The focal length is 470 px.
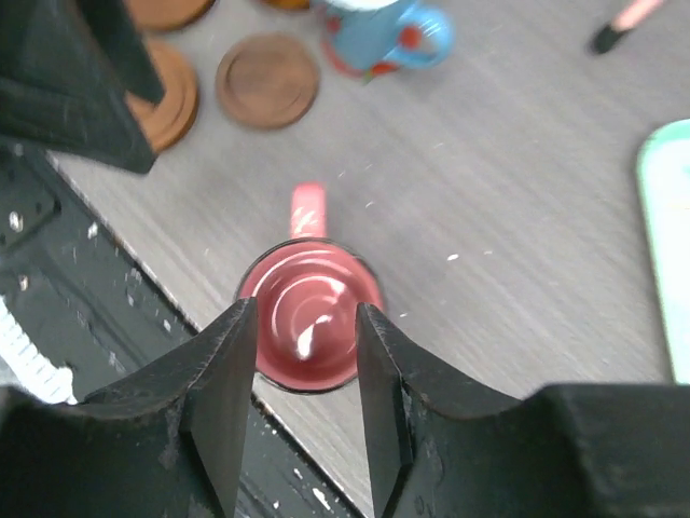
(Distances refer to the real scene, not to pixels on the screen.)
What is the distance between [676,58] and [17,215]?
22.73 inches

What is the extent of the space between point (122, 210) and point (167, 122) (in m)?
0.085

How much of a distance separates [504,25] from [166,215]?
33.7cm

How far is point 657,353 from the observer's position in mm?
374

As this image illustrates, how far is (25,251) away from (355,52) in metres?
0.321

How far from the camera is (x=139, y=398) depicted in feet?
0.228

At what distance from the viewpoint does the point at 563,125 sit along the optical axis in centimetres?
40.3

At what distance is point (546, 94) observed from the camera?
408 mm

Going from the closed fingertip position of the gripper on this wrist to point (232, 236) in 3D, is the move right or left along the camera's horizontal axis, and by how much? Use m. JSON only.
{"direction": "left", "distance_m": 0.081}

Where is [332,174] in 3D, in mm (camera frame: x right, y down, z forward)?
(-11, -71, 394)

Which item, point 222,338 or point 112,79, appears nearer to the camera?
point 222,338

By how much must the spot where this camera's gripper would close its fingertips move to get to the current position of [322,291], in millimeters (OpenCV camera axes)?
(1, 1, 110)

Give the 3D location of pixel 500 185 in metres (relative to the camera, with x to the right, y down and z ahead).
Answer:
(0.128, -0.061, 0.394)

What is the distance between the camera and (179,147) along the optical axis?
0.396m

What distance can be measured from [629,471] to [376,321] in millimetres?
90

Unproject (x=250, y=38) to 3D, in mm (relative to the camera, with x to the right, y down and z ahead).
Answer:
(-84, -196, 407)

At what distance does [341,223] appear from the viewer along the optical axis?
38.7cm

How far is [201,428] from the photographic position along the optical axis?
0.242ft

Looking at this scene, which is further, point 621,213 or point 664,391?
point 621,213

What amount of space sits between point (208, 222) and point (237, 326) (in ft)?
0.948

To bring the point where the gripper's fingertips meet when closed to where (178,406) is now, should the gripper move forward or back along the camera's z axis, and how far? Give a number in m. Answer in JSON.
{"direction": "back", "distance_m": 0.083}

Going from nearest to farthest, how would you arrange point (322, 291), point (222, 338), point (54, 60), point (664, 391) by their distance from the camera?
point (664, 391)
point (222, 338)
point (54, 60)
point (322, 291)

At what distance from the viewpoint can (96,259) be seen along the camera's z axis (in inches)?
14.91

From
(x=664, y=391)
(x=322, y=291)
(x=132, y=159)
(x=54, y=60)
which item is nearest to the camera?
(x=664, y=391)

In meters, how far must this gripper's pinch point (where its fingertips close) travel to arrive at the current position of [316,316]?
0.109

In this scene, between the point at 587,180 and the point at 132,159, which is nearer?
the point at 132,159

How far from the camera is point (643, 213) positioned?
392 mm
